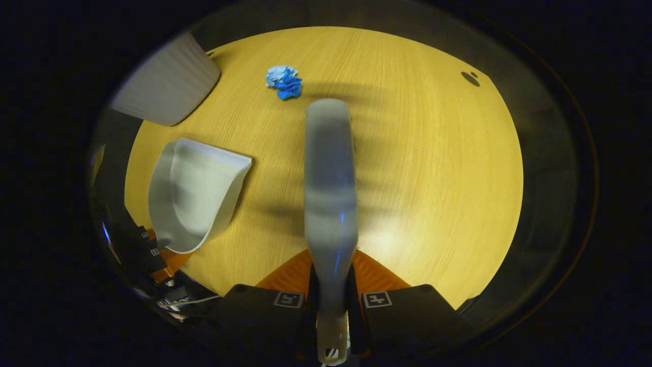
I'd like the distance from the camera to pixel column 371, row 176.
About 7.1 in from the camera.
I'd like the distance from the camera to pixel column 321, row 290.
About 3.5 in from the camera.
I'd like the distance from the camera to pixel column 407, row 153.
About 7.0 in from the camera.
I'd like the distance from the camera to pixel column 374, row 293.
About 2.6 in from the camera.
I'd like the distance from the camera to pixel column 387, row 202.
About 7.0 in from the camera.
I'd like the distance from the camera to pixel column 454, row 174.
About 6.8 in from the camera.
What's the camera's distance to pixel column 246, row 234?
About 7.4 in from the camera.
